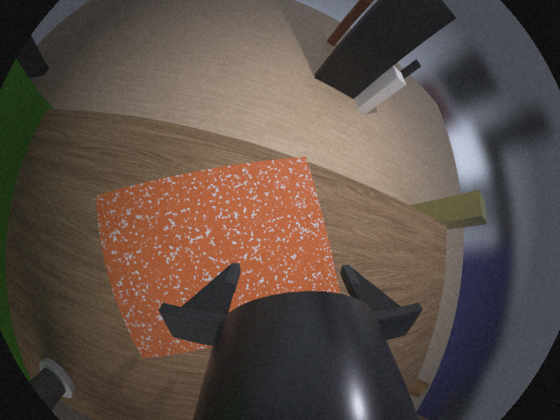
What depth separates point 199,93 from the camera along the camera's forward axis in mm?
1152

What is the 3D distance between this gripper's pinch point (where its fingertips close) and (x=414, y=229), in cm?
44.3

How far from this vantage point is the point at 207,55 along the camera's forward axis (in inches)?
48.00

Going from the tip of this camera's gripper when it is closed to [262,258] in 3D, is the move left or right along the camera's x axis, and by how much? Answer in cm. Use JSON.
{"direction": "left", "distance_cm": 3.2}

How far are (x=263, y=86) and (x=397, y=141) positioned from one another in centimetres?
173.2

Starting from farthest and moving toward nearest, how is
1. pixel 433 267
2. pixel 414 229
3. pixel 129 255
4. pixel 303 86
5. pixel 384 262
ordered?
pixel 303 86, pixel 433 267, pixel 414 229, pixel 384 262, pixel 129 255

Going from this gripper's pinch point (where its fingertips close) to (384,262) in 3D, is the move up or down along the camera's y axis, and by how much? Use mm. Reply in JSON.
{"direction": "down", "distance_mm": 70}

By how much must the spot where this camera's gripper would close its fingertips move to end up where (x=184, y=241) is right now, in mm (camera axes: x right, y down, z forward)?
(-132, 0, 101)

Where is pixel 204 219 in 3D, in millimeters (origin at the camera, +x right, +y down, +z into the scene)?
(-100, 12, 237)

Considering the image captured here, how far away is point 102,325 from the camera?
5.91 inches

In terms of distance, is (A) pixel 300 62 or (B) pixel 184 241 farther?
(A) pixel 300 62

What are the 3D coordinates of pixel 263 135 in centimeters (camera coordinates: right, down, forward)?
(-11.6, -53.7, 128.4)

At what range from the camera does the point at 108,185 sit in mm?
190

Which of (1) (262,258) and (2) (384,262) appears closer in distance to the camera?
(1) (262,258)

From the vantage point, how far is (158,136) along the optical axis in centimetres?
22.6

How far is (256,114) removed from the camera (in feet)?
4.239

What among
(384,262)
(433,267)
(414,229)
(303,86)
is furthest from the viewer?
(303,86)

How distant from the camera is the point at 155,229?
0.690 ft

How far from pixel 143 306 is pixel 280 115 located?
147.7cm

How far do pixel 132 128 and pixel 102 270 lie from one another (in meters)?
0.215

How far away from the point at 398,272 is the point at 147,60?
84.88 inches

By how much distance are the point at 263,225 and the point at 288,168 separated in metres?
0.098

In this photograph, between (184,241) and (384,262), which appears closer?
(184,241)

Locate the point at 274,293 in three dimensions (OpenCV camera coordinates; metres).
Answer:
(-0.008, 0.120, 0.255)

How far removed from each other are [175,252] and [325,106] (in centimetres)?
179.7

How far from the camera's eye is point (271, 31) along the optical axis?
1.560 m

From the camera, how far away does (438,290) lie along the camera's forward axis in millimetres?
441
